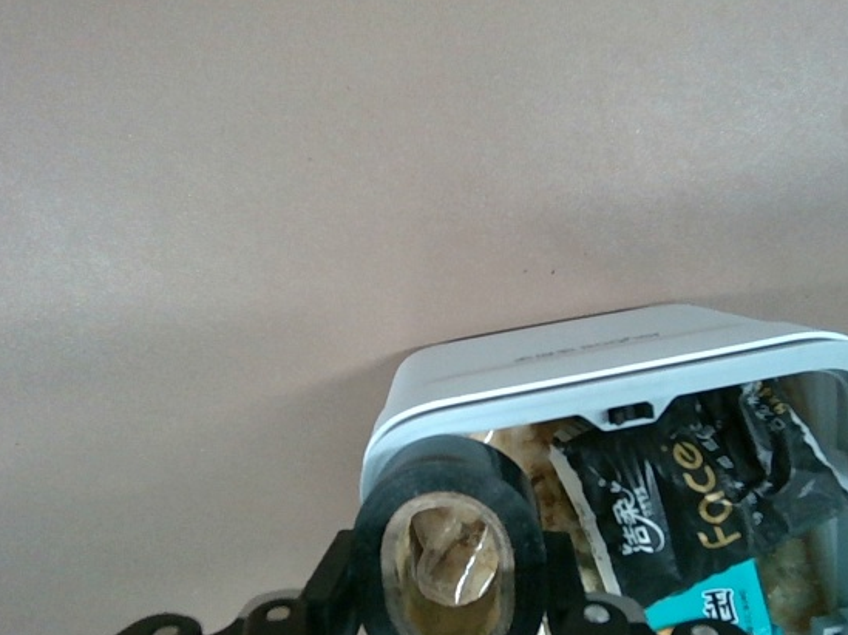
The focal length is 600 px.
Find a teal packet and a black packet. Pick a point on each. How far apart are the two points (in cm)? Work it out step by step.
Teal packet: pixel (729, 595), depth ≈ 18.3 cm
Black packet: pixel (734, 479), depth ≈ 16.6 cm
Offset across the image ≈ 3.9 cm
Depth offset = 18.3 - 16.6 = 1.7 cm
Total distance = √(offset across the image² + depth offset²) = √(3.9² + 1.7²) = 4.3 cm
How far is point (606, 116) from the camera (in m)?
0.252
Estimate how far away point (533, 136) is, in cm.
25.1
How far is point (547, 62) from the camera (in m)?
0.246
